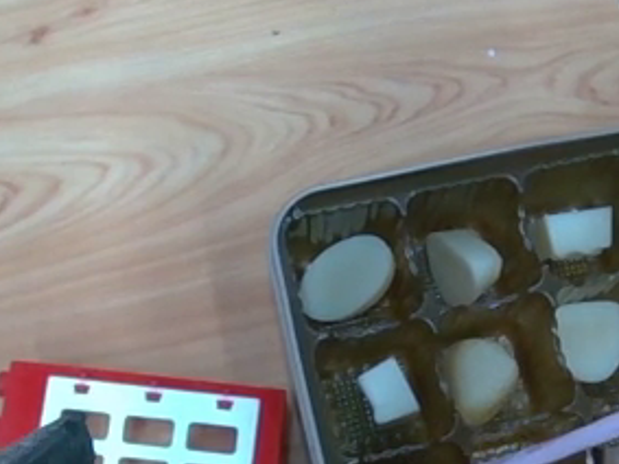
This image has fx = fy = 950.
1. Does the spot at pixel 364,292 or the spot at pixel 243,42 sit farther from the camera?
spot at pixel 243,42
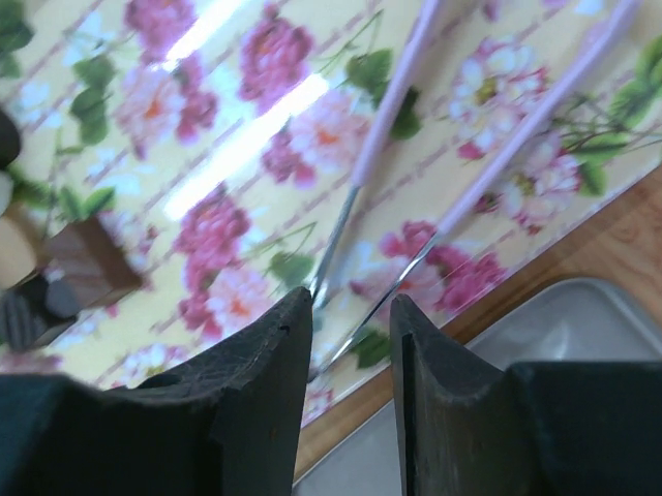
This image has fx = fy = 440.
2. Does the spot at pixel 32,286 or the spot at pixel 513,55 sit farther from the camera?
spot at pixel 32,286
